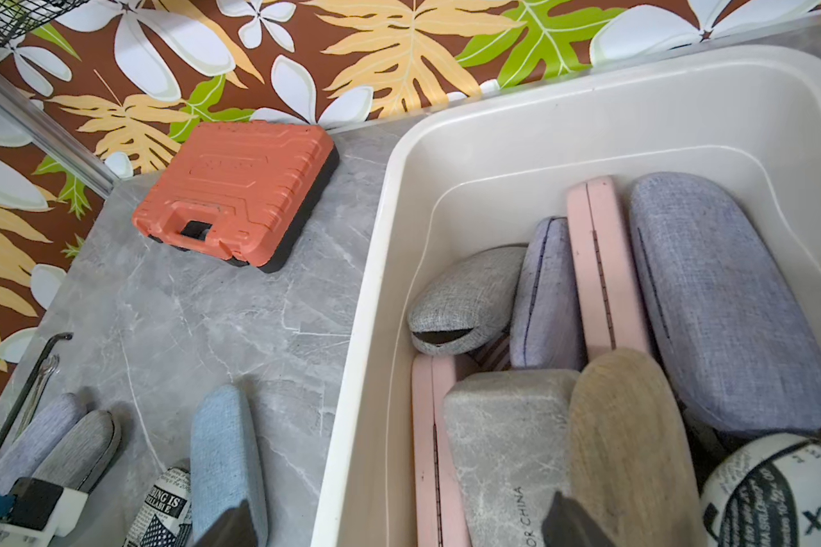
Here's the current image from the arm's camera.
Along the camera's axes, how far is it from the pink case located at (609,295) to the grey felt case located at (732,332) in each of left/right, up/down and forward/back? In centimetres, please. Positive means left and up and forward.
[-3.5, -1.5, -4.4]
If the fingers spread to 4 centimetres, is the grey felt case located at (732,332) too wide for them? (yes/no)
yes
